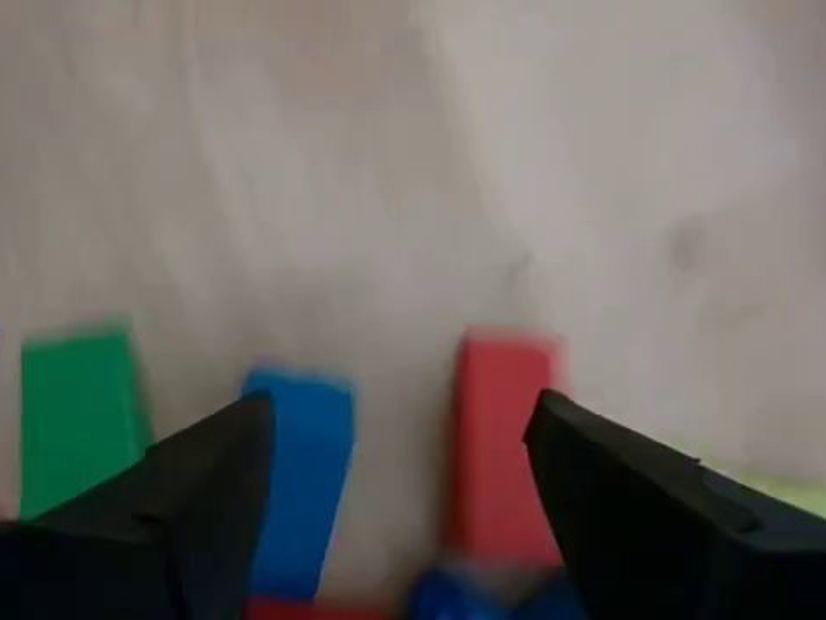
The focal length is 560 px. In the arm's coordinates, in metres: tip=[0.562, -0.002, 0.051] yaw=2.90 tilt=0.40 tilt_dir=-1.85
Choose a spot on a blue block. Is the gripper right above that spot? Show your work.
Blue block: at (301, 465)
Going straight down, the gripper lands at: (389, 386)
Error right in the image ≈ -0.024 m
Error up in the image ≈ -0.017 m
Image right, in the arm's axes = (cos(yaw), sin(yaw)) = (cos(2.90), sin(2.90)) = (-0.971, 0.239)
Image up, in the arm's axes = (-sin(yaw), cos(yaw)) = (-0.239, -0.971)
Move = error right · image right + error up · image up = -0.024 · (-0.971, 0.239) + (-0.017) · (-0.239, -0.971) = (0.027, 0.011) m
New position = tip + move = (0.562, -0.002) + (0.027, 0.011) = (0.589, 0.009) m
Distance to move = √(0.027² + 0.011²) = 0.029 m
Lined up (within 0.02 m)? 0.029 ≥ 0.02, so no
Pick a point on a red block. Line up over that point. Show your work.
Red block: at (501, 430)
Going straight down, the gripper lands at: (389, 386)
Error right in the image ≈ 0.028 m
Error up in the image ≈ -0.011 m
Image right, in the arm's axes = (cos(yaw), sin(yaw)) = (cos(2.90), sin(2.90)) = (-0.971, 0.239)
Image up, in the arm's axes = (-sin(yaw), cos(yaw)) = (-0.239, -0.971)
Move = error right · image right + error up · image up = 0.028 · (-0.971, 0.239) + (-0.011) · (-0.239, -0.971) = (-0.025, 0.017) m
New position = tip + move = (0.562, -0.002) + (-0.025, 0.017) = (0.537, 0.015) m
Distance to move = √((-0.025)² + 0.017²) = 0.030 m
Lined up already (within 0.02 m)? 0.030 ≥ 0.02, so no
